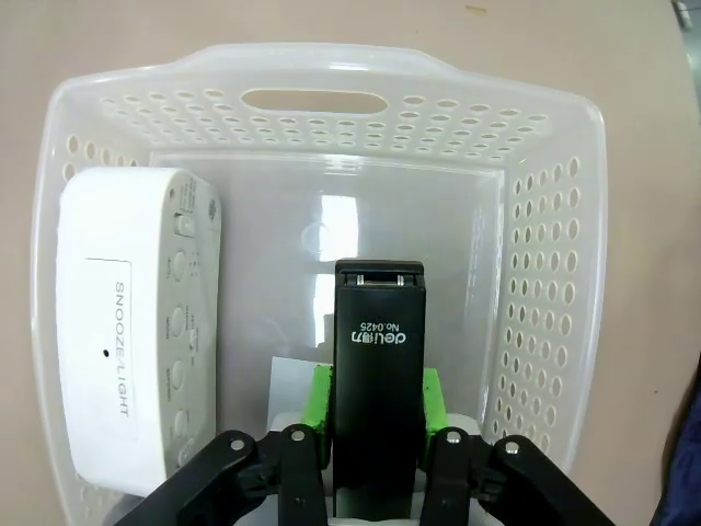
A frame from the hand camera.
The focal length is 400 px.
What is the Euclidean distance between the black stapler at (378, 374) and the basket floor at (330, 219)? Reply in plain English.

Straight-line distance, the black stapler at (378, 374) to the basket floor at (330, 219): 10.1 centimetres.

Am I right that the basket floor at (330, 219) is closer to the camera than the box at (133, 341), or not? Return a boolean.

false

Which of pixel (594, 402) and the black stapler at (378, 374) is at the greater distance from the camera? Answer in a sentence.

Given pixel (594, 402) and the black stapler at (378, 374), the farther one from the lens is pixel (594, 402).

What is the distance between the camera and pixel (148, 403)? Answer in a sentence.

Relative to the camera, pixel (148, 403) sits at a depth of 12.3 centimetres.

